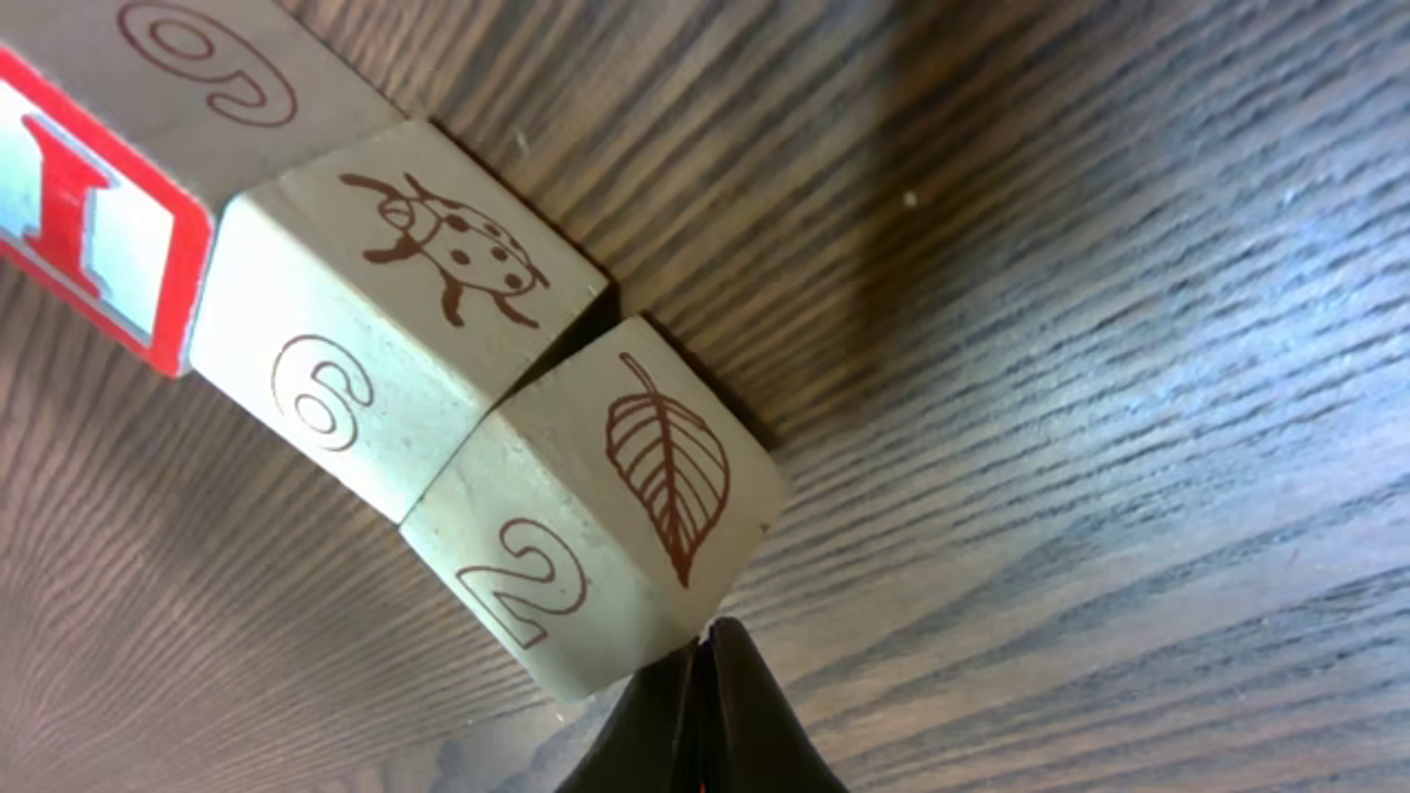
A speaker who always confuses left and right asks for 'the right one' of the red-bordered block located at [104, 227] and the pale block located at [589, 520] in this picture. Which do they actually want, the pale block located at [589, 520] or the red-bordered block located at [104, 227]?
the red-bordered block

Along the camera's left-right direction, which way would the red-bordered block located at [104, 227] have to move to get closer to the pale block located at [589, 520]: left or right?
right

